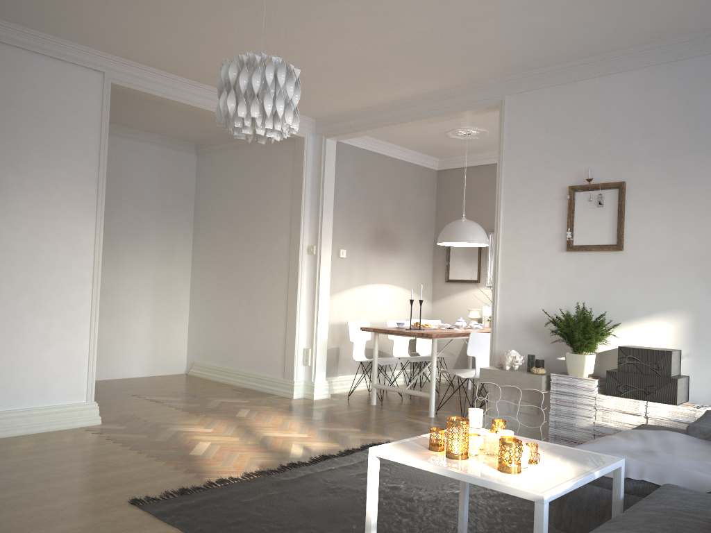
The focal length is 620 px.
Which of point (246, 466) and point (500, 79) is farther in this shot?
point (500, 79)

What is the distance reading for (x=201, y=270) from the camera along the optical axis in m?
7.35

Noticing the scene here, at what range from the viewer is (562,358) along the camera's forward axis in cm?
440

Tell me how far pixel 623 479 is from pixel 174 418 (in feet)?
12.0

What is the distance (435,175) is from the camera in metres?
7.81

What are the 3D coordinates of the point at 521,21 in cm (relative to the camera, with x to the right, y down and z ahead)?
(102, -156, 377)

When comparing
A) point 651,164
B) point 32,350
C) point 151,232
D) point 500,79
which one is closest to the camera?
point 651,164

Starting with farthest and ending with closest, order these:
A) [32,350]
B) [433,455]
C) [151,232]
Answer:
[151,232] → [32,350] → [433,455]

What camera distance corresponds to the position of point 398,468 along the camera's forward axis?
151 inches

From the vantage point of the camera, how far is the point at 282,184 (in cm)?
641

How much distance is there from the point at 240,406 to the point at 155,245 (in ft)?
8.36

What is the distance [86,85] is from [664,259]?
14.0 feet

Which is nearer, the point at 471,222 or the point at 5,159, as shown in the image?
the point at 5,159

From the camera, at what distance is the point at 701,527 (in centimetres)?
183

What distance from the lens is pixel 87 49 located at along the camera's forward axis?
4494 millimetres

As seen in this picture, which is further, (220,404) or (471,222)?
(471,222)

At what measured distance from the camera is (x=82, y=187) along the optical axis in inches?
180

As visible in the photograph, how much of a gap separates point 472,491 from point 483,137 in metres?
4.12

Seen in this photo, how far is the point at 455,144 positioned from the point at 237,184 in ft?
8.20

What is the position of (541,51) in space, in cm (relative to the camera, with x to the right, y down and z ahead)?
(127, -154, 420)

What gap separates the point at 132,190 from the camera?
22.8 ft

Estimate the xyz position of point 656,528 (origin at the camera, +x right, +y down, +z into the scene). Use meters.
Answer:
(0.88, 0.74, 1.80)

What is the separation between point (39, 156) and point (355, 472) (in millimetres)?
3085
